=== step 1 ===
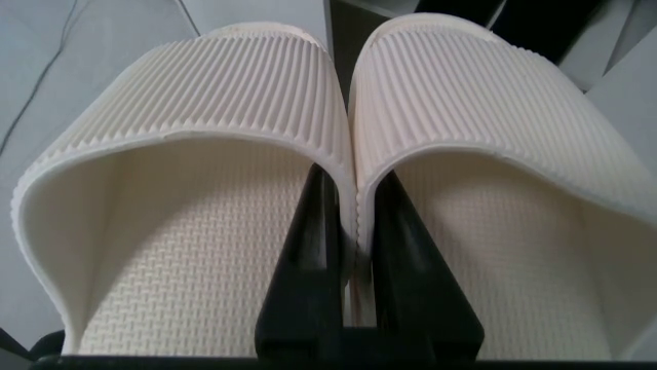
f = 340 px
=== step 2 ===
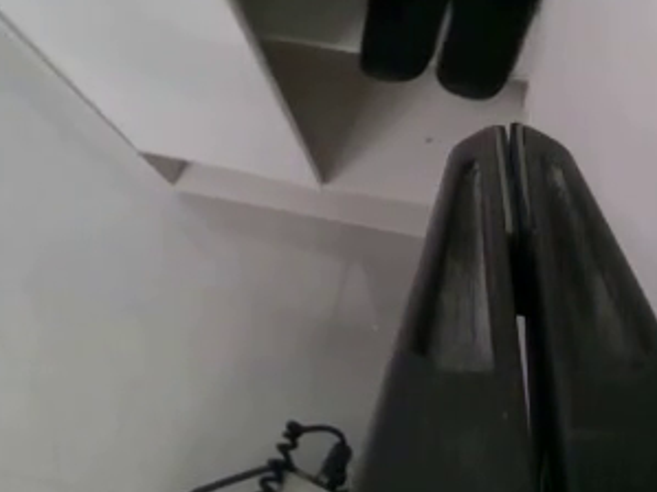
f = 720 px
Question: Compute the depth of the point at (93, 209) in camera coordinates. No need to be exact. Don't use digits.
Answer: One hundred nineteen centimetres

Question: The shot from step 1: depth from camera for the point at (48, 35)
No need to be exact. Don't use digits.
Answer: One hundred six centimetres

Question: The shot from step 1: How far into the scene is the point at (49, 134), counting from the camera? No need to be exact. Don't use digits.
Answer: Ninety centimetres

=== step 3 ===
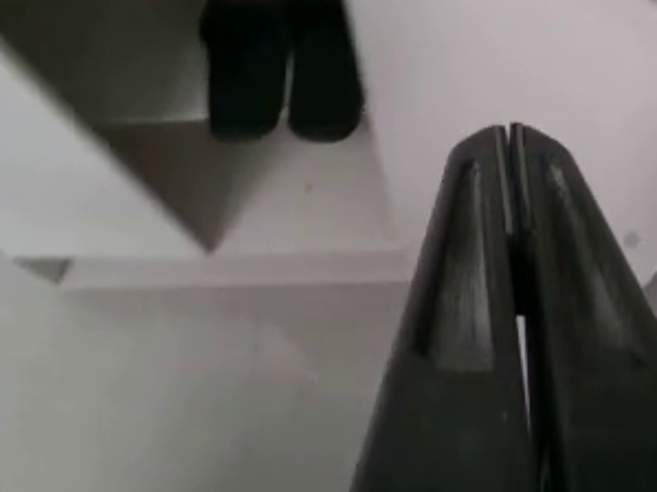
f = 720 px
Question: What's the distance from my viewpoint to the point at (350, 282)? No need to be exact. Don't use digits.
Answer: One hundred eight centimetres

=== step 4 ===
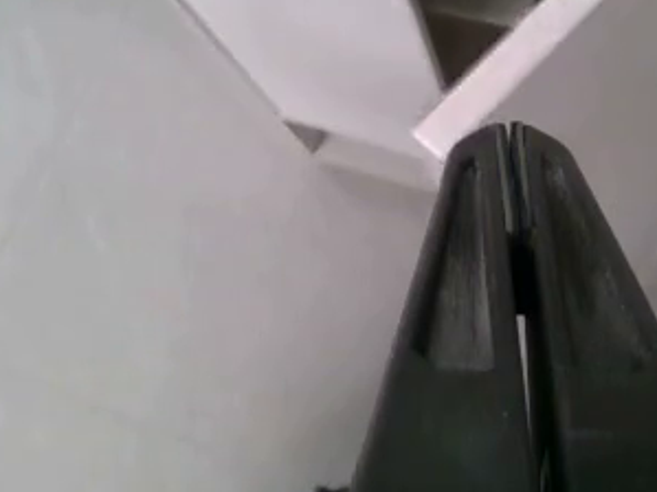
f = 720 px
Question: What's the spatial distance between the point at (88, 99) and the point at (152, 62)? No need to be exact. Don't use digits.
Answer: Twelve centimetres

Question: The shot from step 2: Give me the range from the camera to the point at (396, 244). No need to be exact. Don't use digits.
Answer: One hundred six centimetres

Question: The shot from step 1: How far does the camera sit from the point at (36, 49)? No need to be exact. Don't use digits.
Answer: One hundred four centimetres

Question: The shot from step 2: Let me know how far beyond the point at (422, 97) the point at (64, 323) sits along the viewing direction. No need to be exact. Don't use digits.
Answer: Seventeen centimetres

